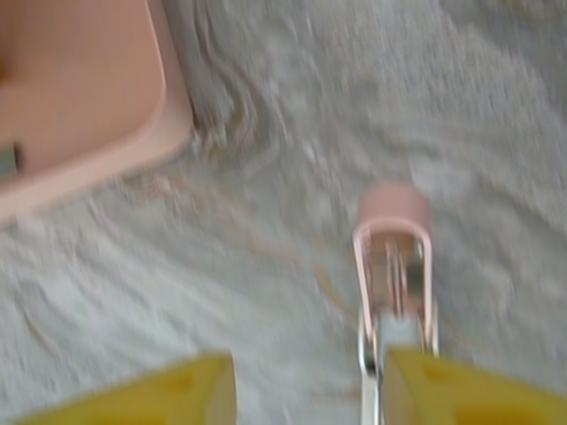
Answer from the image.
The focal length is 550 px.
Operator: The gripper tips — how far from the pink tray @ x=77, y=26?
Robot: 239 mm.
